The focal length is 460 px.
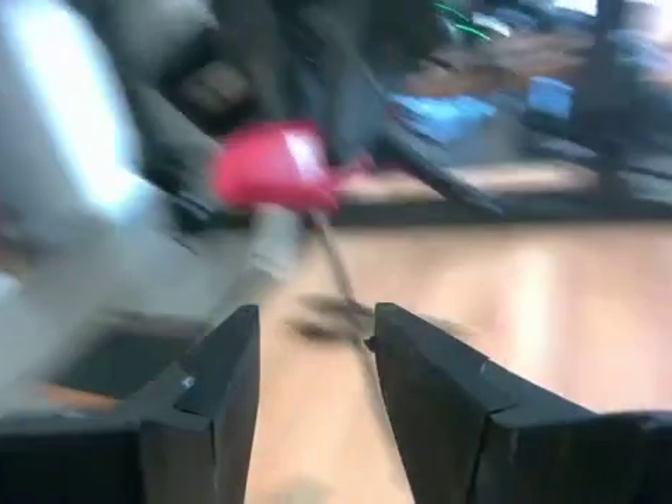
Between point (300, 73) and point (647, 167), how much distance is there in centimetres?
46.1

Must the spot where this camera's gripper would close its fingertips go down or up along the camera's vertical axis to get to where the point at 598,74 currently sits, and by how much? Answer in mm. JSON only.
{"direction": "up", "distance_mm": 188}

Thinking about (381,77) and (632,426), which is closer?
(632,426)

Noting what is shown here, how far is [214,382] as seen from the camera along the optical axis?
0.067 m

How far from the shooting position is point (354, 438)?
337 millimetres

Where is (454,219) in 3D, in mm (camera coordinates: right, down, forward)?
(151, -43, 605)

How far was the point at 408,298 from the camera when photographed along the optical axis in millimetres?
486

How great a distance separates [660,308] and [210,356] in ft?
1.400

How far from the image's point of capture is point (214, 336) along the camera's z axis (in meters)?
0.084

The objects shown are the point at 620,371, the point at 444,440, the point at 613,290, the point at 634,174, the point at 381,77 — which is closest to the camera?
the point at 444,440

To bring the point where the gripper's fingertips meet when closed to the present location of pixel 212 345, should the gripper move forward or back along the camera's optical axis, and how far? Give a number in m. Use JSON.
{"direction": "back", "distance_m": 0.030}

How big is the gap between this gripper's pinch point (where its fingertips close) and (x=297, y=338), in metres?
0.362

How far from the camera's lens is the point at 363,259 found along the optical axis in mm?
586

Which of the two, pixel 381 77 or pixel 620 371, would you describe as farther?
pixel 620 371

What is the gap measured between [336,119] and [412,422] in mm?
94

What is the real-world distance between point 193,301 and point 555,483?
0.584 m

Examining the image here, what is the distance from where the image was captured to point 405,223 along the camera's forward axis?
0.626 metres

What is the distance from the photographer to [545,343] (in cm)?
38.4

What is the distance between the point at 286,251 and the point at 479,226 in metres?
0.247

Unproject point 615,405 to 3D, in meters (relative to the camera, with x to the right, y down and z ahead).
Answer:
(0.185, 0.102, 0.320)

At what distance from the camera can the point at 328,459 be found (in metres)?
0.325

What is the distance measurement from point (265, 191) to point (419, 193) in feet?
1.931

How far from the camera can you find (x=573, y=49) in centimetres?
46.4

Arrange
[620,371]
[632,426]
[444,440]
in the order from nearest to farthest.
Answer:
[632,426] < [444,440] < [620,371]

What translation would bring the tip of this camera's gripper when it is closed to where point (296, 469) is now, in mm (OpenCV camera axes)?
(-29, 137, 213)

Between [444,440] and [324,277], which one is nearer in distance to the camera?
[444,440]

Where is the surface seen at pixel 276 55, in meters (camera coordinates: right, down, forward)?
(-0.023, -0.075, 0.171)
